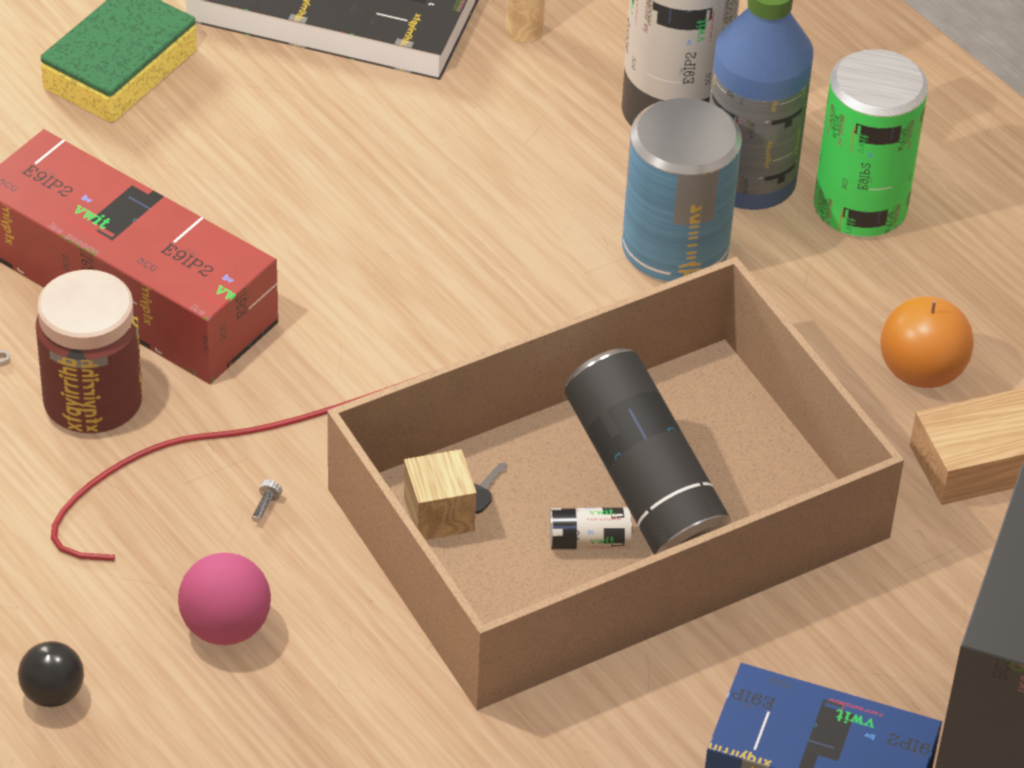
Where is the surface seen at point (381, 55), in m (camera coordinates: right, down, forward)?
(-0.094, -0.237, 2.453)

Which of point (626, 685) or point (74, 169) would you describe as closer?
point (626, 685)

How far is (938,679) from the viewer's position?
82.46 inches

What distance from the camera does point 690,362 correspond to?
2.265 metres

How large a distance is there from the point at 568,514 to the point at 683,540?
0.263 feet

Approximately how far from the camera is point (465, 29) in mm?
2489

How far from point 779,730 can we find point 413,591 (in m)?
0.260

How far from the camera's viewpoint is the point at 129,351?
85.31 inches

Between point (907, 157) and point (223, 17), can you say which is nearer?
point (907, 157)

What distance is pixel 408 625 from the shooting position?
2.109 meters

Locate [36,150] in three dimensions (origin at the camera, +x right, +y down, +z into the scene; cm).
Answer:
(-32.1, -15.7, 229.7)

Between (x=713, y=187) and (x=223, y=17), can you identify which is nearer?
(x=713, y=187)

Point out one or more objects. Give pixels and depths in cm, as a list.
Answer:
- block [440,494]: 212.5 cm

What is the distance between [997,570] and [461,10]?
0.823 metres

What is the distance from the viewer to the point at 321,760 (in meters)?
2.037

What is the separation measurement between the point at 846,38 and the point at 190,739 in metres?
0.784

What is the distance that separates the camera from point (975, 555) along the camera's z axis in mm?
2163

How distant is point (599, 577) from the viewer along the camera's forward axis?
6.703ft
